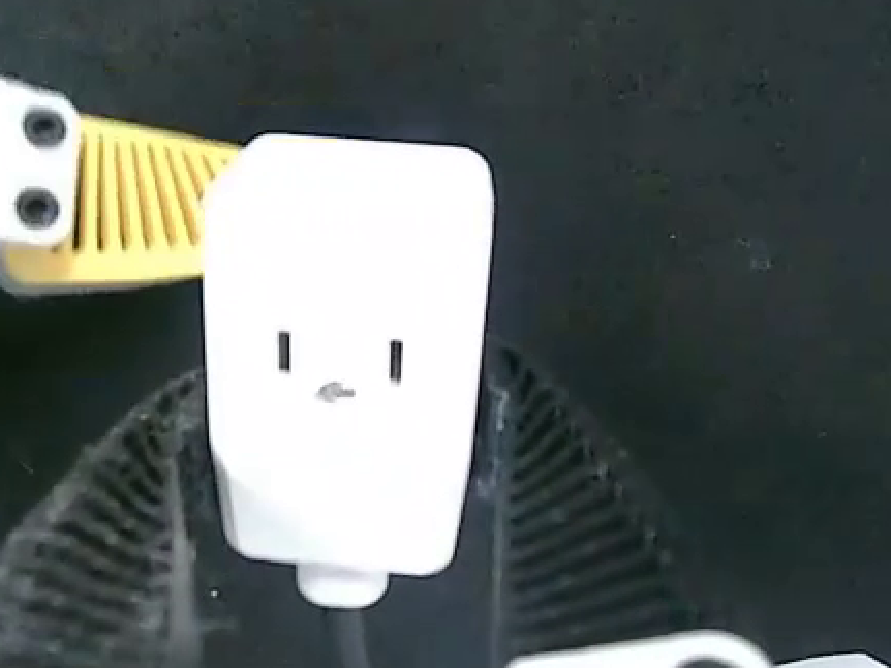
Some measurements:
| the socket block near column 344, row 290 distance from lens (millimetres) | 109 |
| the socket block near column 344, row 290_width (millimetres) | 33 |
